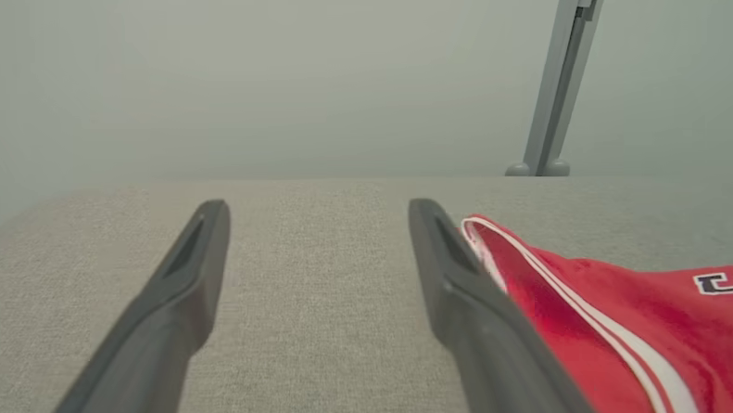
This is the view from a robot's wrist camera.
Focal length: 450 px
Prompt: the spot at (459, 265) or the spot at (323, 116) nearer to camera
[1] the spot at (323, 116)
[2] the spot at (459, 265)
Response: 2

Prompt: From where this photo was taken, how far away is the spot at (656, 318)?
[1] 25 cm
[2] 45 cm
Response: 1

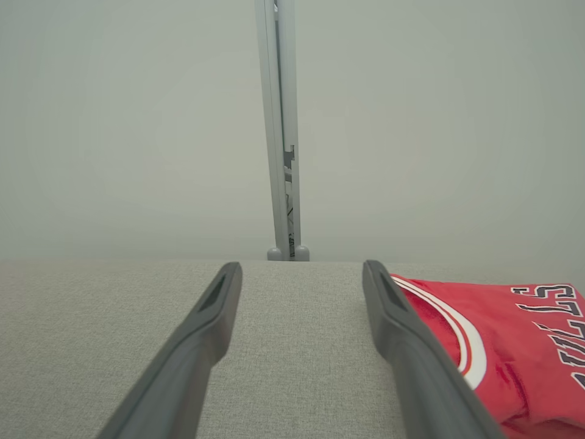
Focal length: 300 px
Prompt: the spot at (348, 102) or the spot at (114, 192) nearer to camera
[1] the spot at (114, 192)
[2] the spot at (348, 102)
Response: 2

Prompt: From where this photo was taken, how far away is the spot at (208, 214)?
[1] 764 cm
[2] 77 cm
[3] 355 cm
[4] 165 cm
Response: 2

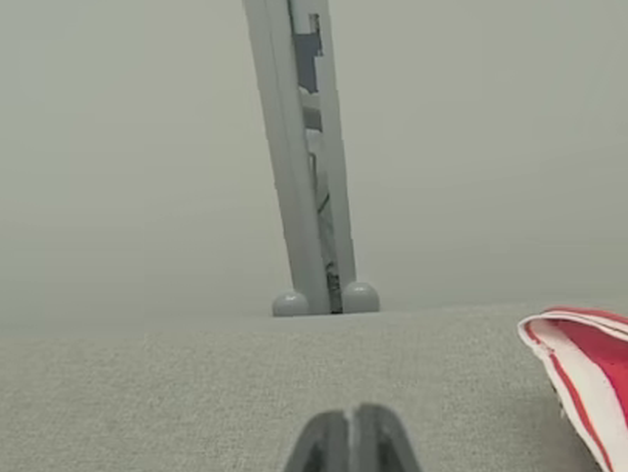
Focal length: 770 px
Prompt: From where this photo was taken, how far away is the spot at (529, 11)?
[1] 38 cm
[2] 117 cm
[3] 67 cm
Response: 3

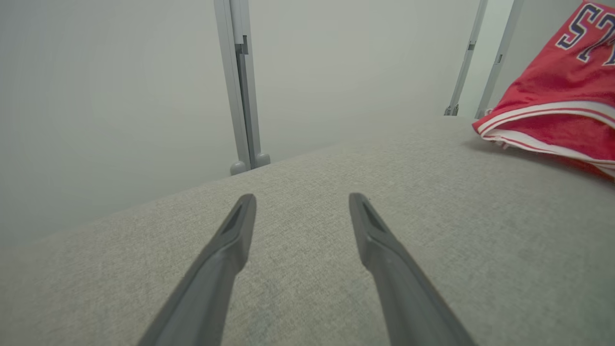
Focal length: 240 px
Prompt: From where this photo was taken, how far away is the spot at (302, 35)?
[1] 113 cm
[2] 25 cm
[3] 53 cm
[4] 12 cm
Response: 3

